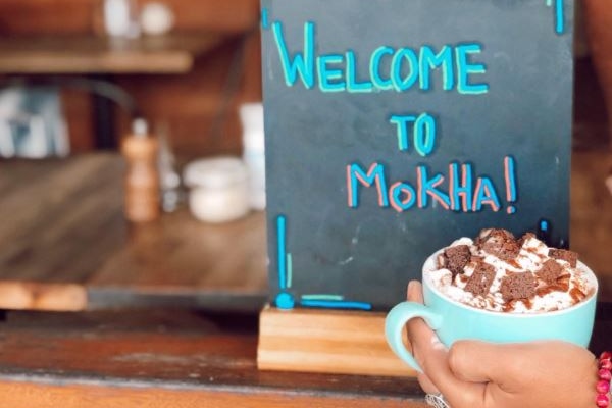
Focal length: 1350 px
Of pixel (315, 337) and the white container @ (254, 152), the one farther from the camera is the white container @ (254, 152).
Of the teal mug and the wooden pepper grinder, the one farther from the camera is the wooden pepper grinder.
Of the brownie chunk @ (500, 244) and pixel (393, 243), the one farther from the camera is pixel (393, 243).
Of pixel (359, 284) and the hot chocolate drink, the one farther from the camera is pixel (359, 284).
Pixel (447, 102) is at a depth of 1116mm.
